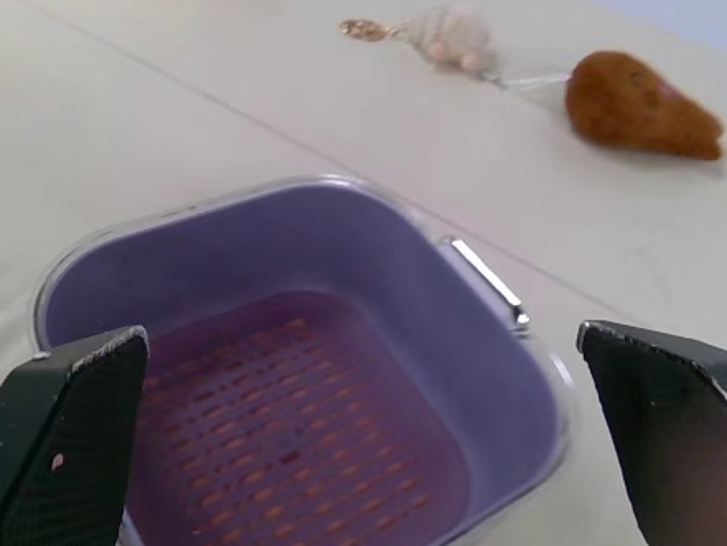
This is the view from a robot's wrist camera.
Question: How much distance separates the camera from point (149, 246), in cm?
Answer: About 22.3 cm from the camera.

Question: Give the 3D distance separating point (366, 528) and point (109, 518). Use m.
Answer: I get 0.164 m.

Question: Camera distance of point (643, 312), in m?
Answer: Roughly 0.351 m from the viewpoint.

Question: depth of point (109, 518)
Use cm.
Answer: Roughly 7.9 cm.

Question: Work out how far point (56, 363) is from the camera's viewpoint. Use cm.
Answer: 7.2 cm.

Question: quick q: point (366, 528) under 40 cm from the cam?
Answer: Yes.

